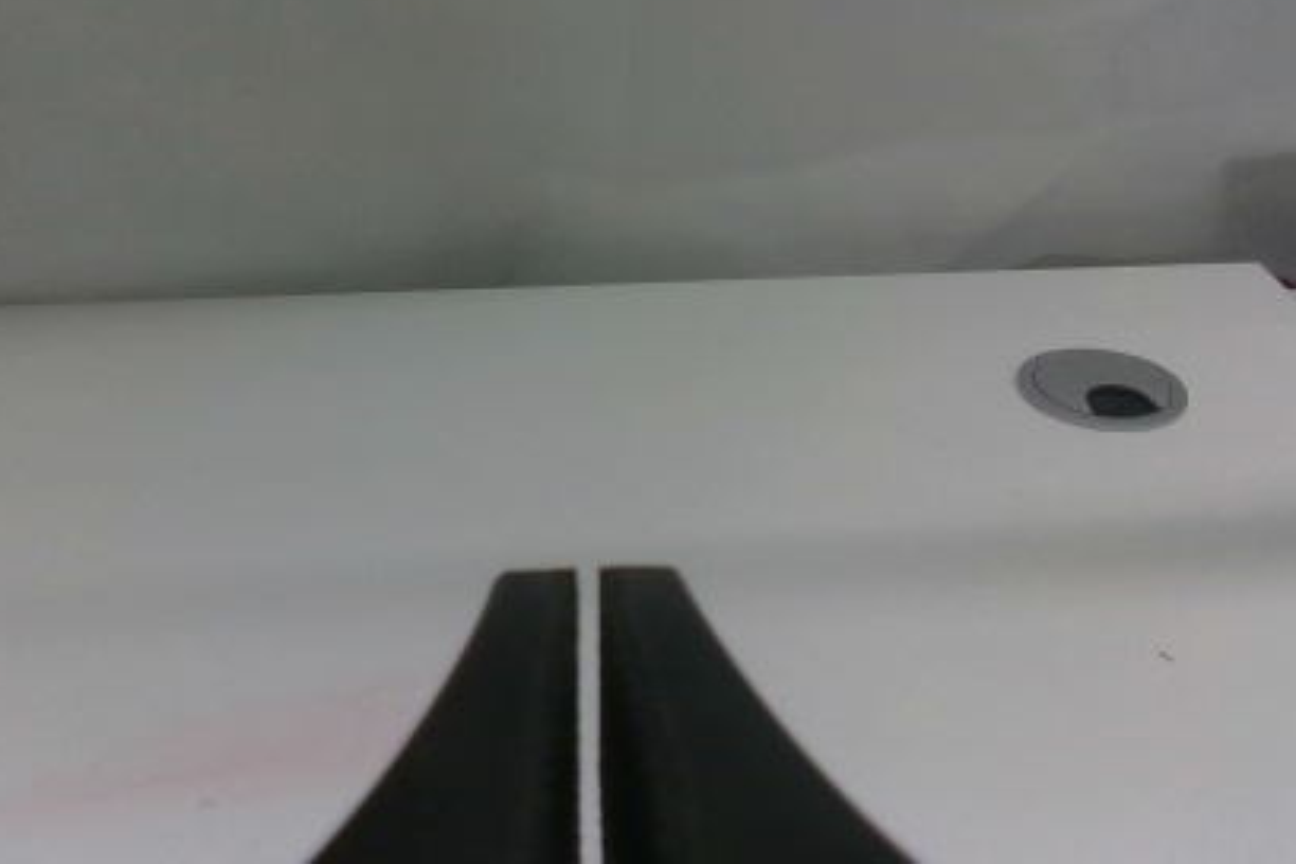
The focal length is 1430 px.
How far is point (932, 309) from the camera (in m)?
0.573
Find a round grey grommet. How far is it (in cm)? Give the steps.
Position in the image: (1100, 389)
Endpoints: (1021, 390), (1186, 390)
Apparent size = 1186 − 1021 = 165 px
Actual size ≈ 5.8 cm
Distance = focal length × actual size ÷ apparent size = 1430 × 5.8 ÷ 165 = 50.3 cm
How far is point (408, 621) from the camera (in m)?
0.408
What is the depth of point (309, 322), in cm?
57.7
